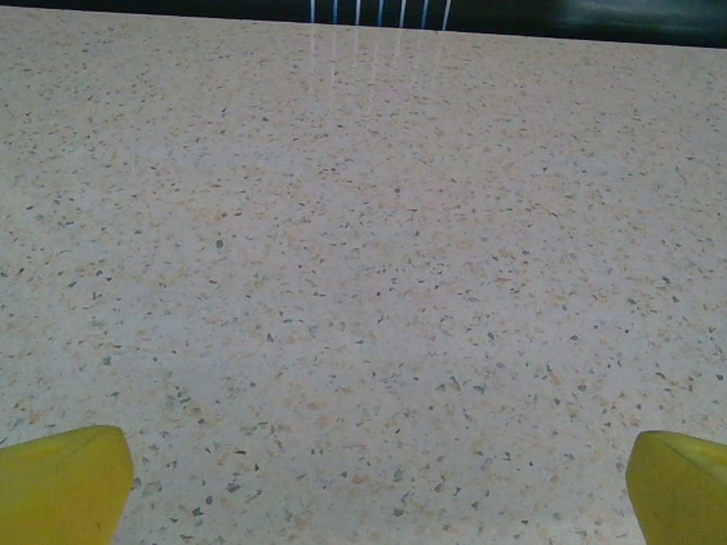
distance from camera to the spot at pixel (134, 14)? Round it. Say it as you would aloud. -> Thirty-nine centimetres.
Check which of the spot at pixel (222, 448) and the spot at pixel (440, 9) is farther from the camera. -> The spot at pixel (440, 9).
what is distance of the spot at pixel (131, 13) to the camera
Round it. Say it as you would aloud. -> Forty-one centimetres.
Which is further off, the spot at pixel (85, 456) or the spot at pixel (468, 160)? -> The spot at pixel (468, 160).
Estimate how far from the lens the spot at pixel (252, 428) is. Round it. Say it as you would aloud. -> Seventeen centimetres.
Could you tell me how far apart the spot at pixel (134, 14) and the spot at pixel (252, 428) really are? Round it. Say it as you would aloud. -> Thirty-six centimetres.
The spot at pixel (468, 160) and the spot at pixel (131, 13): distance? Round it. Say it as you would aloud. -> Thirty-one centimetres.
